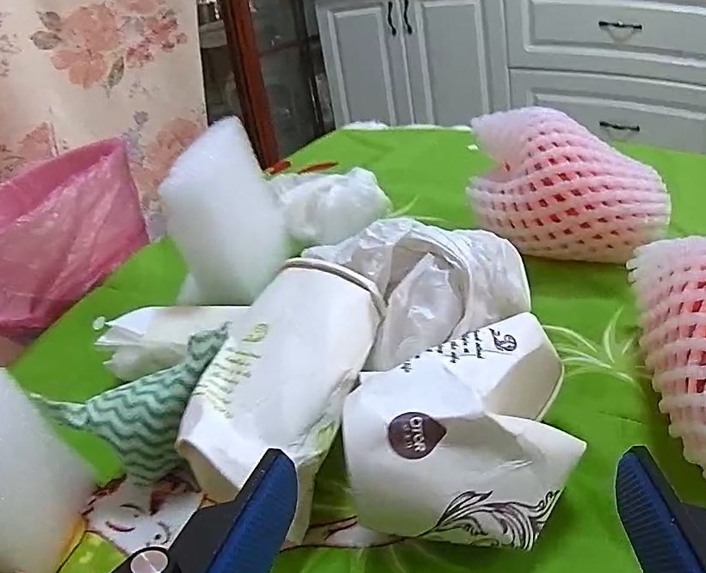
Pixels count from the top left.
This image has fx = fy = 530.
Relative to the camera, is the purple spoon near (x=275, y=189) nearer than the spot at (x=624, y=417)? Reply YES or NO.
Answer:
not in the image
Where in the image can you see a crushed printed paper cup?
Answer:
(x=453, y=444)
